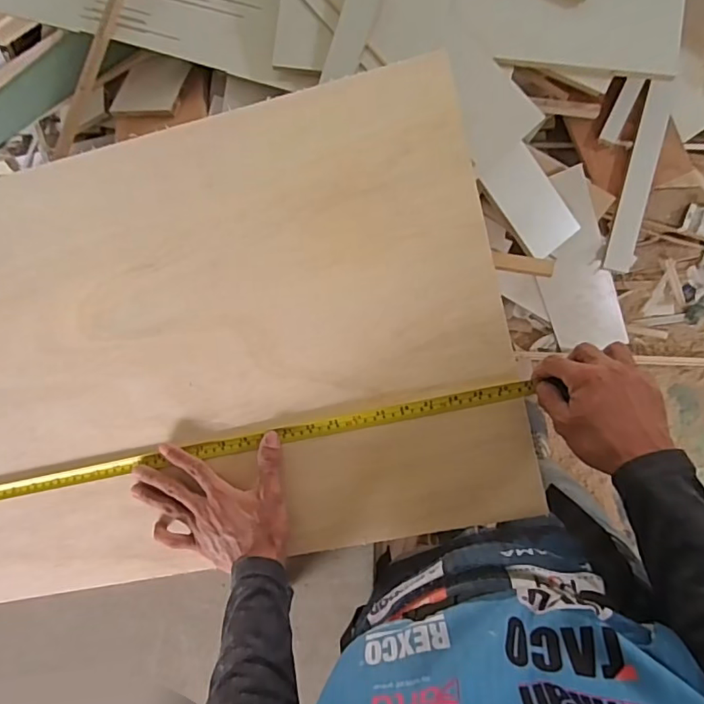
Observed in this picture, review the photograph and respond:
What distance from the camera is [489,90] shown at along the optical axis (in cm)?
98.7

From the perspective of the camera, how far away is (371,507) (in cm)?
52.9

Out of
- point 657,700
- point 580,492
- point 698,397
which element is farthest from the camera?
point 698,397

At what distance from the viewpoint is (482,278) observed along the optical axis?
54.2 cm

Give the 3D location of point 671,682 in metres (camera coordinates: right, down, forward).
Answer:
(0.199, 0.207, 0.313)

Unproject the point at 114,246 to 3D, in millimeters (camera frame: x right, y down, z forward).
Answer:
(-274, -120, 600)

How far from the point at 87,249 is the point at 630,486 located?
605 mm

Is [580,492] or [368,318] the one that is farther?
[580,492]

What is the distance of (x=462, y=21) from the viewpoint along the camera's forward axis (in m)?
0.989

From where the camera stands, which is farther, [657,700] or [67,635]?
[67,635]

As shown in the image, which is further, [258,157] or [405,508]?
[258,157]

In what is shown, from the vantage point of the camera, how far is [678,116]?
1161 mm

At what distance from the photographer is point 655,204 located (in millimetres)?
1254

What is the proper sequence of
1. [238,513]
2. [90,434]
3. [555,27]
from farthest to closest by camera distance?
[555,27] > [90,434] > [238,513]

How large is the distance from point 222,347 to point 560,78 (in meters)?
0.933

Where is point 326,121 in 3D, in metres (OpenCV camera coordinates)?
(-0.029, -0.252, 0.587)

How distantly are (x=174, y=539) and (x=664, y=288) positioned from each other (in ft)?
4.041

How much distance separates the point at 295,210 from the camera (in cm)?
58.3

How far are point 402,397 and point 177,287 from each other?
282 millimetres

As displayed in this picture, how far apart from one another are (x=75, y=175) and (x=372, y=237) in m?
0.366

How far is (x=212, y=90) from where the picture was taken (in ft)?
3.618

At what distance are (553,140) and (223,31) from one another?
2.401 feet

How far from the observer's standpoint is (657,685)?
315 mm
